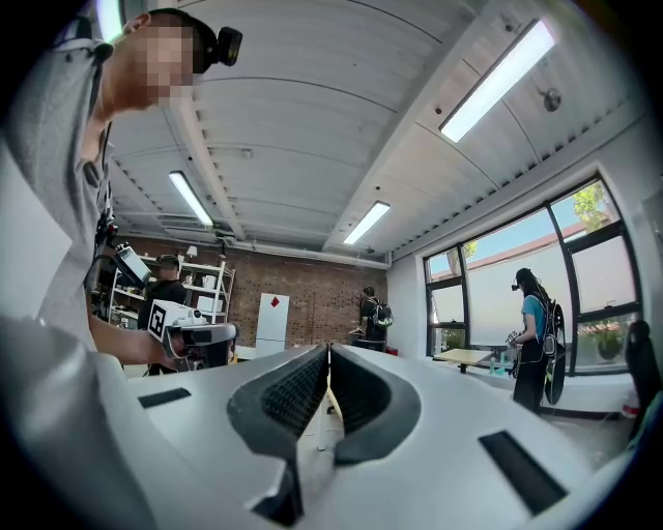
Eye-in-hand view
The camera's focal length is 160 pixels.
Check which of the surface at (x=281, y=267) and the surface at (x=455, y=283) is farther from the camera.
The surface at (x=281, y=267), it's more distant.
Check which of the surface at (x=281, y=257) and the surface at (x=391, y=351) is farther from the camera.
The surface at (x=281, y=257), it's more distant.
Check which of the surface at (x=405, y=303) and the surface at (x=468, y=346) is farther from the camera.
The surface at (x=405, y=303), it's more distant.
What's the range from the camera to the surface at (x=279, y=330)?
Roughly 2.63 metres.
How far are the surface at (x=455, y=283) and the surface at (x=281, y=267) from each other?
Around 3.60 metres.
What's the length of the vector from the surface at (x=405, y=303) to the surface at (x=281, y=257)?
About 3.04 metres, straight-line.
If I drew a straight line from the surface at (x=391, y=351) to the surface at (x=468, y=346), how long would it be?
Estimated: 1.52 metres.
